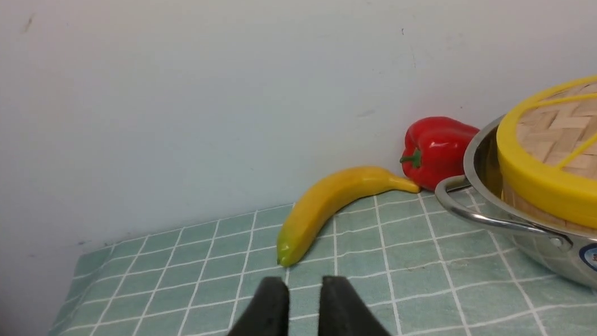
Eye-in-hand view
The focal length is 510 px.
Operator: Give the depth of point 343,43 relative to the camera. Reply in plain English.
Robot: Depth: 52.9 cm.
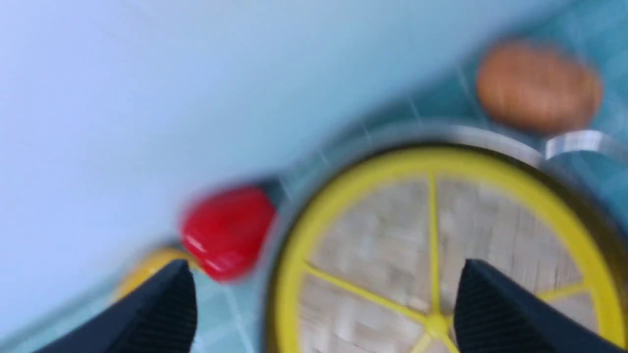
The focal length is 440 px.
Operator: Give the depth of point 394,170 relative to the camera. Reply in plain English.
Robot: Depth: 29.7 cm.
